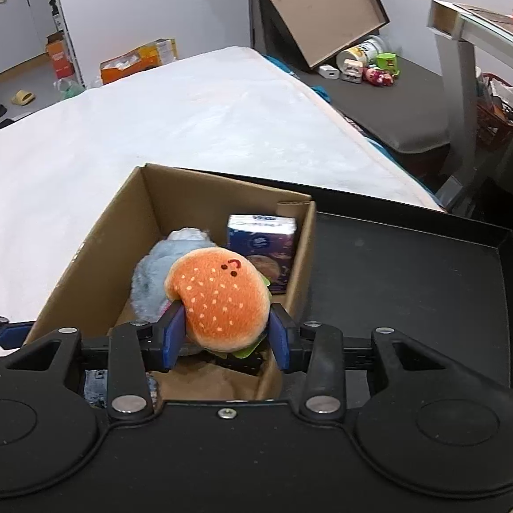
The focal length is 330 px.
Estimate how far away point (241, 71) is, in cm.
60.0
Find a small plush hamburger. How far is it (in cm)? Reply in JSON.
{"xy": [224, 293], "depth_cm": 13.3}
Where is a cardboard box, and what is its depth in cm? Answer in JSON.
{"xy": [150, 56], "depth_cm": 129.8}
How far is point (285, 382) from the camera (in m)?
0.248
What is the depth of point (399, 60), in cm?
73.1
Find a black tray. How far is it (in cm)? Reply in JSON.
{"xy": [436, 276], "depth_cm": 29.2}
